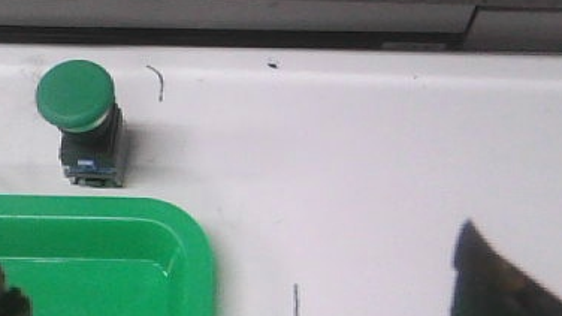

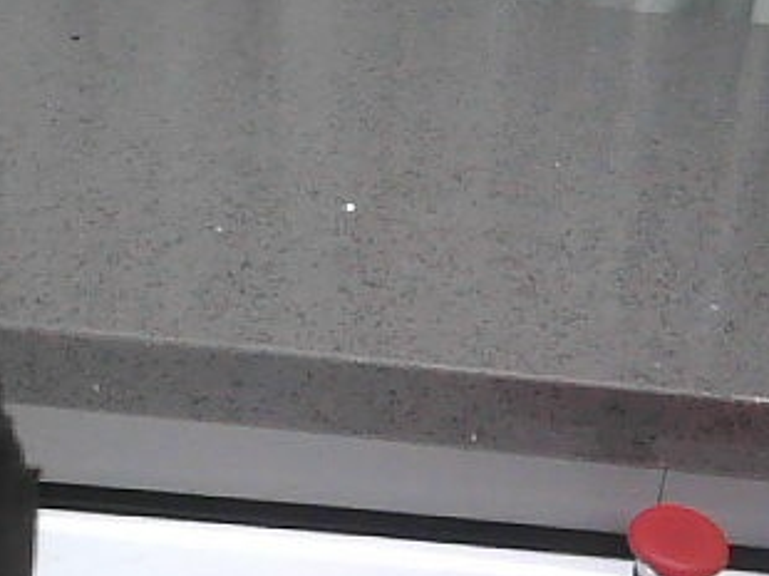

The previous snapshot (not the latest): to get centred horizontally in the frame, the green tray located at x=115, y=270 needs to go right.
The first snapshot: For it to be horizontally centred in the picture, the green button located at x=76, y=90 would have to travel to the right.
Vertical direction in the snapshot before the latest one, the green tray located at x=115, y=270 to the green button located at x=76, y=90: up.
